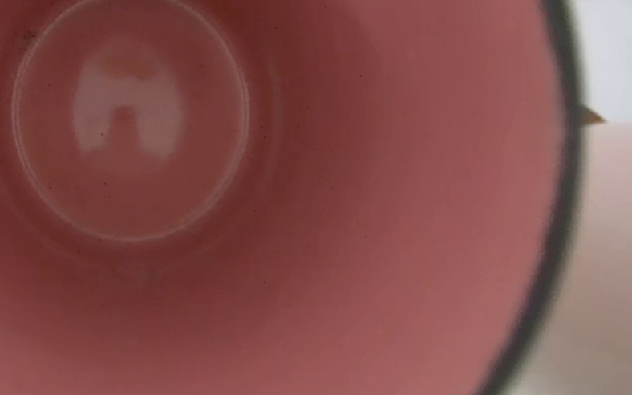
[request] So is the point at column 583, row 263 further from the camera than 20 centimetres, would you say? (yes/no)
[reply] No
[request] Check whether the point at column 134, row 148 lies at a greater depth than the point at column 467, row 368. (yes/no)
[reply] Yes
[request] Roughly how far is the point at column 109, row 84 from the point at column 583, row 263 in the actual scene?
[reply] 11.2 centimetres
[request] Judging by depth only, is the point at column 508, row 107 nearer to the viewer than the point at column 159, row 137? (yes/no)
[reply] Yes
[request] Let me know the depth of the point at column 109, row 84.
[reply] 14.9 centimetres
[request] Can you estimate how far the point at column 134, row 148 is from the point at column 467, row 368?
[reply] 11.3 centimetres
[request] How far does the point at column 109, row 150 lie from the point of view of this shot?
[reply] 15.2 centimetres
